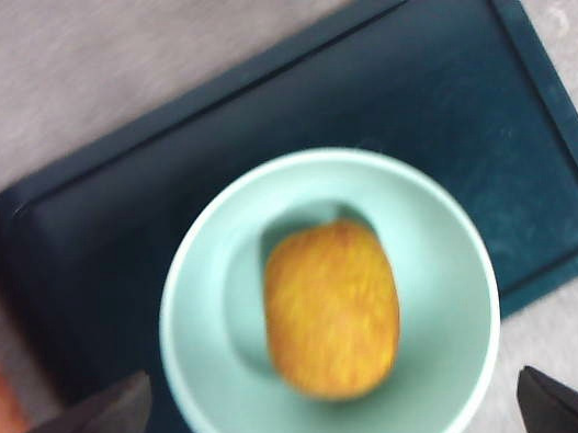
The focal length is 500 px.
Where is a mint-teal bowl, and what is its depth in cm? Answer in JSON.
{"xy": [460, 362], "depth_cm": 19.2}
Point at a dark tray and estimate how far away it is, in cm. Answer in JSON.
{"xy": [493, 130], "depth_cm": 23.6}
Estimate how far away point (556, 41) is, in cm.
24.0
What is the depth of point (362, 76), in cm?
23.2
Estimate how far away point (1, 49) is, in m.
0.227
